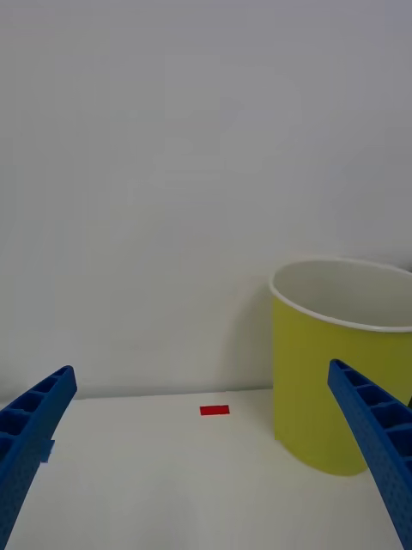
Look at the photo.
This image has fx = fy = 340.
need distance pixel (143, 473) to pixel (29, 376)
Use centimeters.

My estimate is 24.9cm.

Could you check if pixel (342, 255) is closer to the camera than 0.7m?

Yep

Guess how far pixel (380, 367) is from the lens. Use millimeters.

It's about 343mm away.

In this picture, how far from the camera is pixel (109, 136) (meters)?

Estimated at 0.416m.

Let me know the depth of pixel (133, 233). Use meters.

The camera is 0.463m from pixel (133, 233).

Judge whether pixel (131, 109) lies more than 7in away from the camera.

Yep

